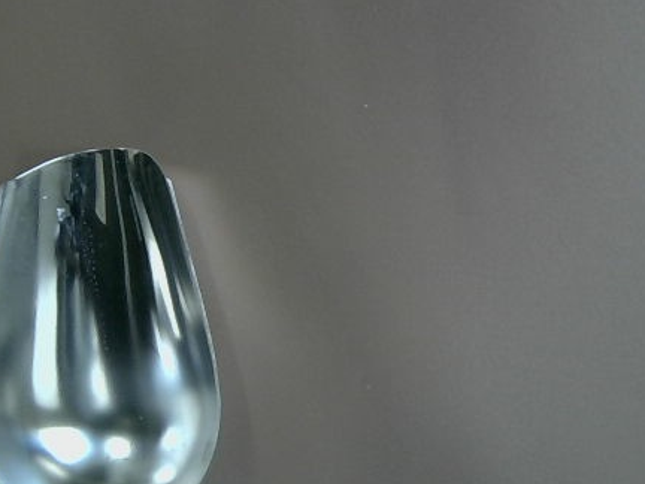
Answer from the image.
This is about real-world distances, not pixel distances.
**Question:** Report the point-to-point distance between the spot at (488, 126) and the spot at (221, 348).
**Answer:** 14.4 cm

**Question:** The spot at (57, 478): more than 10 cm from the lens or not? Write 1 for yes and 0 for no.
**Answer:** 1

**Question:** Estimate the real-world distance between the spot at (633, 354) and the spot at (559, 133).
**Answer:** 9.5 cm

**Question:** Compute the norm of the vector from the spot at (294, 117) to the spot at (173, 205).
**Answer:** 6.0 cm

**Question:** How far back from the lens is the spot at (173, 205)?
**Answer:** 28.1 cm

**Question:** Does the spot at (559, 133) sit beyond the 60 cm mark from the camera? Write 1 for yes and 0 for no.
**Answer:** 0

